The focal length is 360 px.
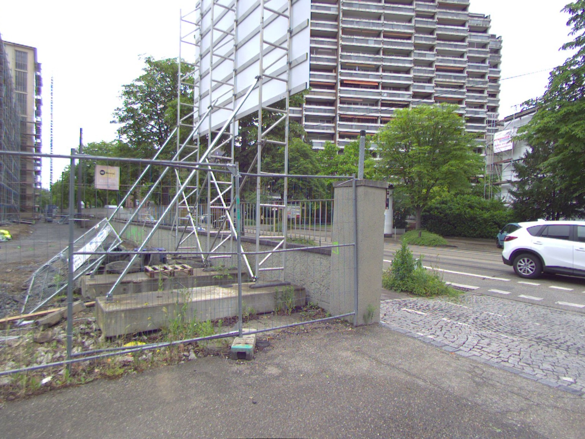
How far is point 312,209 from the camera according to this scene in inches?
242

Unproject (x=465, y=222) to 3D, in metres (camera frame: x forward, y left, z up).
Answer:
(29.68, -13.83, -0.22)

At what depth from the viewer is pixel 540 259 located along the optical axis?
10672 mm

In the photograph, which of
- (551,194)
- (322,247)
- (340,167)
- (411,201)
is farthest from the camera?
(340,167)

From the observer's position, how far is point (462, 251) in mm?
17452

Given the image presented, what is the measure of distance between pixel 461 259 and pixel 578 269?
446cm

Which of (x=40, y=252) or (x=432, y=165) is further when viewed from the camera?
(x=432, y=165)

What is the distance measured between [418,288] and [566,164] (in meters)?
17.3

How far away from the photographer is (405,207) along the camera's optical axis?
1385 inches

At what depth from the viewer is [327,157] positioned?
178ft

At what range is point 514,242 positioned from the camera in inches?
441

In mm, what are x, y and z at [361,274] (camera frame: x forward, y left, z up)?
(4940, -920, -710)

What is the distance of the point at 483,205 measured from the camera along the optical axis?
3139cm

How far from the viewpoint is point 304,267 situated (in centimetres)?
597

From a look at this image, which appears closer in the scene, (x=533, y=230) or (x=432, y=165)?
(x=533, y=230)

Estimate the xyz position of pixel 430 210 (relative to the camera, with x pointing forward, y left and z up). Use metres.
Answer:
(32.05, -11.94, 0.77)

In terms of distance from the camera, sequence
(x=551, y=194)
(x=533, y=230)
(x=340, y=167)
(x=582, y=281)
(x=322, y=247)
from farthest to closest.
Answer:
(x=340, y=167) > (x=551, y=194) > (x=533, y=230) > (x=582, y=281) > (x=322, y=247)

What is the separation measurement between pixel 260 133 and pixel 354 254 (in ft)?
7.70

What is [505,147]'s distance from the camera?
125ft

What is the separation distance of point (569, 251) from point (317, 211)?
8.26 metres

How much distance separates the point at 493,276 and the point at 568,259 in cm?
185

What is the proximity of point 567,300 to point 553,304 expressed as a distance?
0.61m
